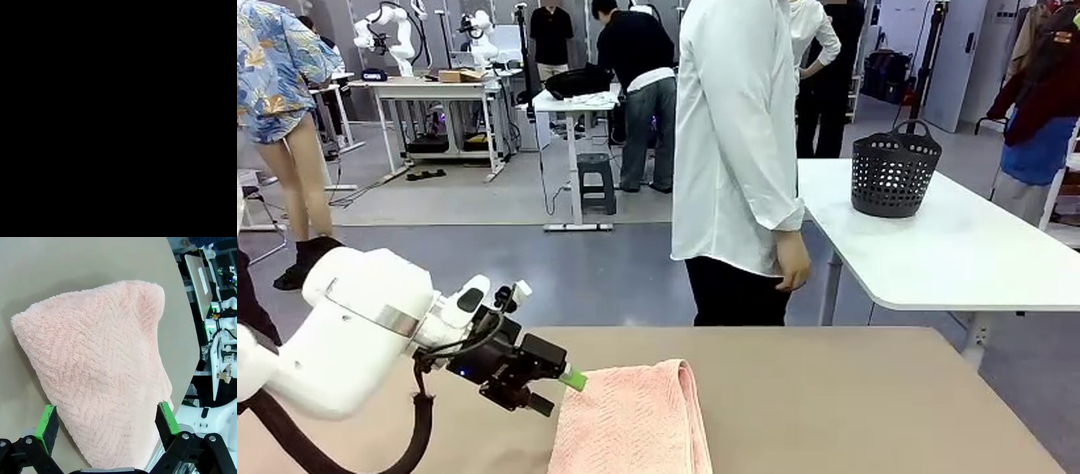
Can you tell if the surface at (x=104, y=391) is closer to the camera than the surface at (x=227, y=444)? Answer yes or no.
yes

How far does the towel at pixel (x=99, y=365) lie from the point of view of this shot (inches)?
6.9 inches

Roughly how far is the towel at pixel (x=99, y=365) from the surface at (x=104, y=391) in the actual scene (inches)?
1.2 inches

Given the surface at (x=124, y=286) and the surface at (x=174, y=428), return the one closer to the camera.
the surface at (x=174, y=428)

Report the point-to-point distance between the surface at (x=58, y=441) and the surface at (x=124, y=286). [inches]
8.1 inches

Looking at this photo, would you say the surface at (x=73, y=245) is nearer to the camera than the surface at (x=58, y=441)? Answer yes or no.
no

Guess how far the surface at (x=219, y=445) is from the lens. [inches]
3.2 inches

